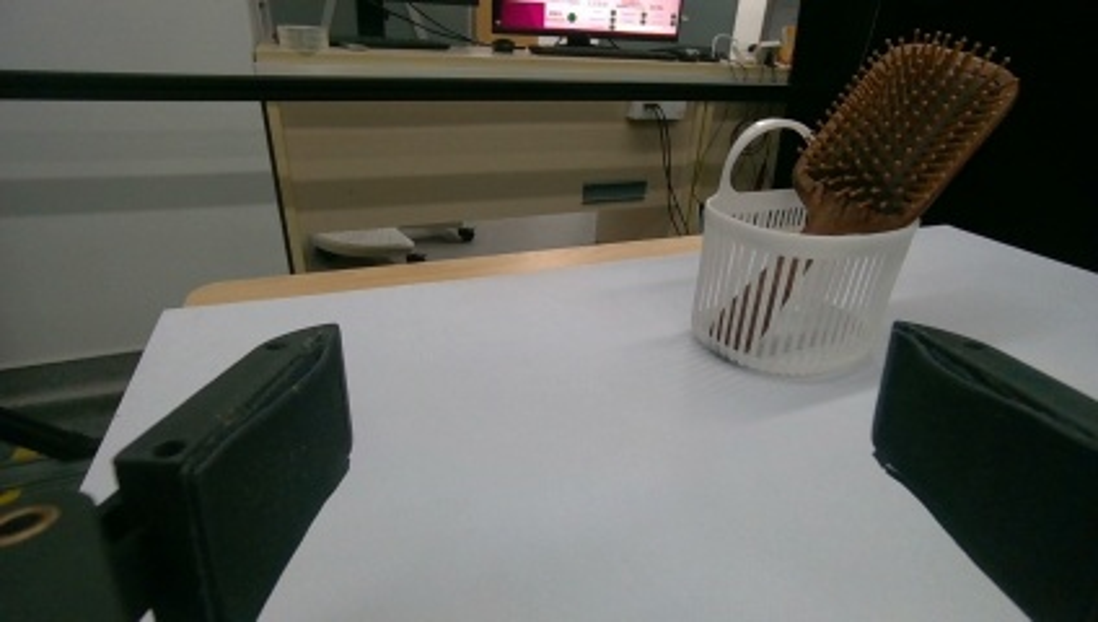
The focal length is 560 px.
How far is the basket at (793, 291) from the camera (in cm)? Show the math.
Real size ~ 12.1 cm
Edge pixels: (705, 221), (891, 286)
Size in pixels = sqrt((891 - 705)**2 + (286 - 221)**2) = 197 px
Distance = focal length * real size / size in pixels = 560 * 12.1 / 197 = 34.4 cm
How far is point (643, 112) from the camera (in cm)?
156.5
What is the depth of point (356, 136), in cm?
132.9
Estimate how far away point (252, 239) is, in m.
1.308
